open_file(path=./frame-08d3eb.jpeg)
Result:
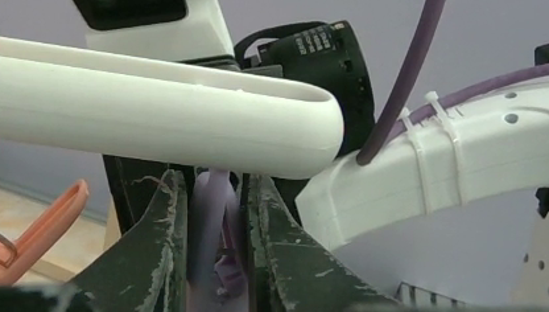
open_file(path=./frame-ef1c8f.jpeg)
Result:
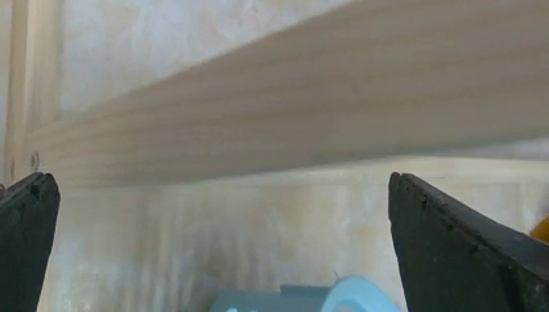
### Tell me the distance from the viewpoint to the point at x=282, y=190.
The point at x=282, y=190 has a depth from the camera of 320 mm.

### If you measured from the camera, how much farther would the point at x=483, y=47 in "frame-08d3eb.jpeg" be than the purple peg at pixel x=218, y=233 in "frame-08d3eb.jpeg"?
The point at x=483, y=47 in "frame-08d3eb.jpeg" is more remote from the camera than the purple peg at pixel x=218, y=233 in "frame-08d3eb.jpeg" by 539 mm.

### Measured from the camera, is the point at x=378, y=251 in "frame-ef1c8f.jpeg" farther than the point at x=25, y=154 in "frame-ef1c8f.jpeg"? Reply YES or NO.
YES

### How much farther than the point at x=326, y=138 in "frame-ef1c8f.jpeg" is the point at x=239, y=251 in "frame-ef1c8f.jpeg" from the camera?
The camera's distance to the point at x=239, y=251 in "frame-ef1c8f.jpeg" is greater than its distance to the point at x=326, y=138 in "frame-ef1c8f.jpeg" by 201 mm.

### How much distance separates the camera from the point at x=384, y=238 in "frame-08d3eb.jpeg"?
The scene depth at the point at x=384, y=238 in "frame-08d3eb.jpeg" is 828 mm.

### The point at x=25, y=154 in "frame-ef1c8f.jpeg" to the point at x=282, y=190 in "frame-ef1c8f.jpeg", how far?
The straight-line distance between the point at x=25, y=154 in "frame-ef1c8f.jpeg" and the point at x=282, y=190 in "frame-ef1c8f.jpeg" is 145 mm.

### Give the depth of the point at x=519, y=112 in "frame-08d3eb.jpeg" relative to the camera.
Looking through the camera, the point at x=519, y=112 in "frame-08d3eb.jpeg" is about 336 mm away.

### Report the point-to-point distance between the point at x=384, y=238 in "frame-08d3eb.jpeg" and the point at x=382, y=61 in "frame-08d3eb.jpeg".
The distance from the point at x=384, y=238 in "frame-08d3eb.jpeg" to the point at x=382, y=61 in "frame-08d3eb.jpeg" is 263 mm.

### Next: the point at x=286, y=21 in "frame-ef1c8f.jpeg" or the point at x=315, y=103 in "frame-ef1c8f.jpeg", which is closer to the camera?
Of the point at x=286, y=21 in "frame-ef1c8f.jpeg" and the point at x=315, y=103 in "frame-ef1c8f.jpeg", the lower depth value goes to the point at x=315, y=103 in "frame-ef1c8f.jpeg".

